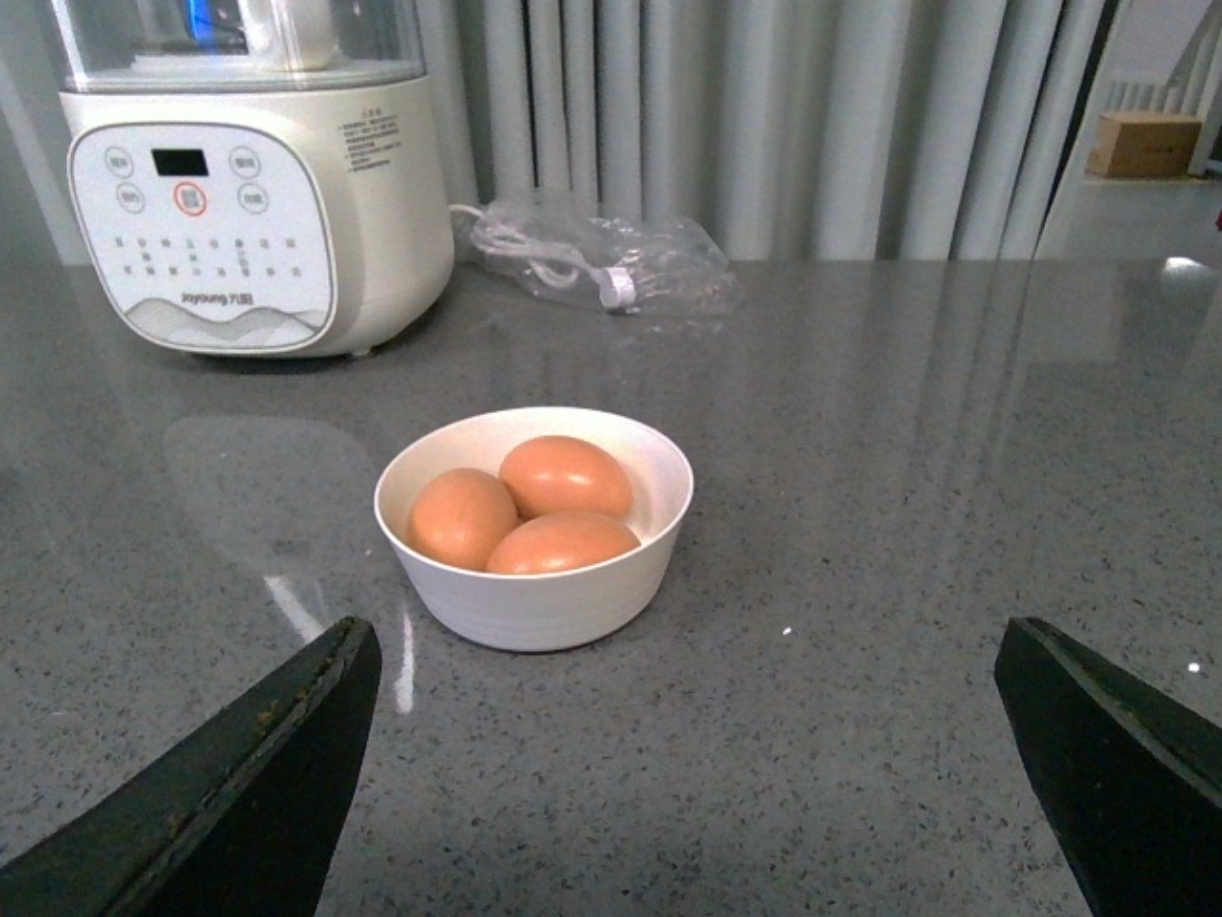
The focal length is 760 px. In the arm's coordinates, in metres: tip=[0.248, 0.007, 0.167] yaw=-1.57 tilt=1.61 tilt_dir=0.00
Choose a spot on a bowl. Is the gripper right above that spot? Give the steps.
Bowl: pixel (545, 600)
Where the gripper would land: below the picture
Error right in the picture ≈ -0.032 m
Error up in the picture ≈ 0.117 m
Picture right, in the arm's axes = (cos(yaw), sin(yaw)) = (cos(-1.57), sin(-1.57)) = (0.001, -1.000)
Picture up, in the arm's axes = (-sin(yaw), cos(yaw)) = (1.000, 0.001)
Move = error right × picture right + error up × picture up = -0.032 × (0.001, -1.000) + 0.117 × (1.000, 0.001) = (0.117, 0.032) m
New position = tip + move = (0.248, 0.007) + (0.117, 0.032) = (0.365, 0.039) m
Length of the move = √(0.117² + 0.032²) = 0.121 m
Lined up (within 0.02 m)? 0.121 ≥ 0.02, so no
